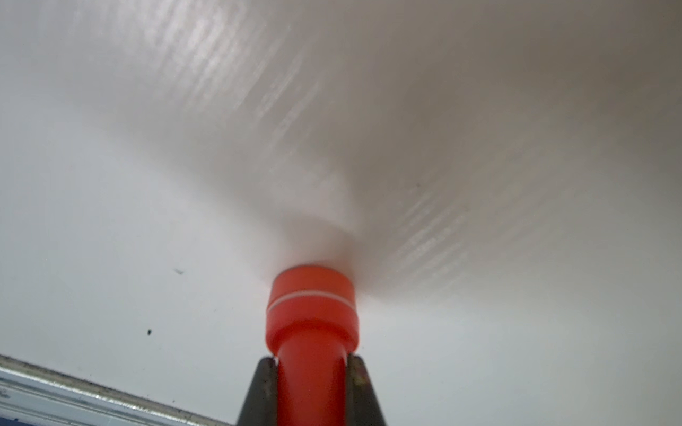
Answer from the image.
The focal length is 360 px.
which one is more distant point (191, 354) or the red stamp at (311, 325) point (191, 354)
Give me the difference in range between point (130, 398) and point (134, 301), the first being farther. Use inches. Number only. 1.9
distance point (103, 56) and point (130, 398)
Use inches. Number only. 6.0
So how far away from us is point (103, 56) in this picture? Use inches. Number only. 2.2
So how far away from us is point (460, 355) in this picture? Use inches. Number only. 5.4
